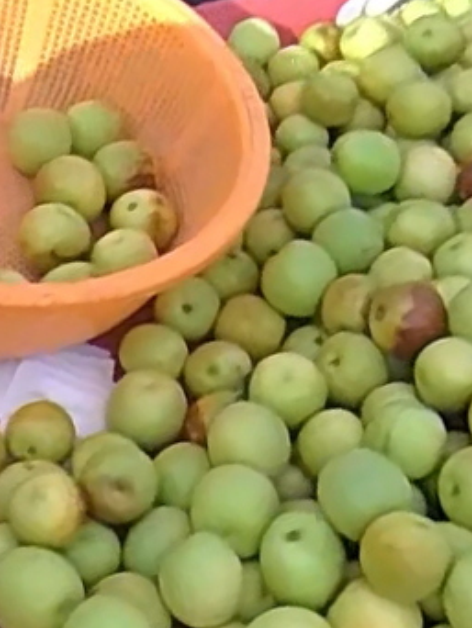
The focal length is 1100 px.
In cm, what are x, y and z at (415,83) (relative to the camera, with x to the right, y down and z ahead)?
(10.1, -13.0, 62.9)

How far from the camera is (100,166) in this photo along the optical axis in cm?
59.4

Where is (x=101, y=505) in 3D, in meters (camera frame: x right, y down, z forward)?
(-0.053, 0.076, 0.436)

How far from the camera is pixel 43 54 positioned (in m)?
0.63

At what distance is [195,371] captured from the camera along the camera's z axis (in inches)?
20.26

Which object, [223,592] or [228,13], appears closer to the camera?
[223,592]

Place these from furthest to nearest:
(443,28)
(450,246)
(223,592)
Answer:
(443,28) → (450,246) → (223,592)

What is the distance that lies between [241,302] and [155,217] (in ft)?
0.21

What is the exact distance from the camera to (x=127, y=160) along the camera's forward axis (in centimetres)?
59.4

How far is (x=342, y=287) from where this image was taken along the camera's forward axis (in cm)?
52.1

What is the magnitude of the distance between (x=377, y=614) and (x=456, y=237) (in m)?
0.21

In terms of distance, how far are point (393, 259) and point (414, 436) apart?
12.7cm

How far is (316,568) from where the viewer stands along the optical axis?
0.42 metres

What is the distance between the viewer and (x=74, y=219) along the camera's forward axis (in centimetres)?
54.8

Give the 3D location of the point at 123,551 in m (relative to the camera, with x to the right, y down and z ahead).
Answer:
(-0.045, 0.096, 0.442)

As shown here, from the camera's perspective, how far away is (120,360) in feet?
1.70

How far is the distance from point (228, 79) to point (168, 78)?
1.79 inches

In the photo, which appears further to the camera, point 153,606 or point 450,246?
point 450,246

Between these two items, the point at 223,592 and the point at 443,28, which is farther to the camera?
the point at 443,28

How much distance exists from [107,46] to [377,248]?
7.93 inches

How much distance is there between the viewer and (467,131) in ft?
2.03

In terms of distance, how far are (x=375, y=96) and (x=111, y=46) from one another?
0.15 meters

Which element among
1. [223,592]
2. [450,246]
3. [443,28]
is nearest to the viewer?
[223,592]
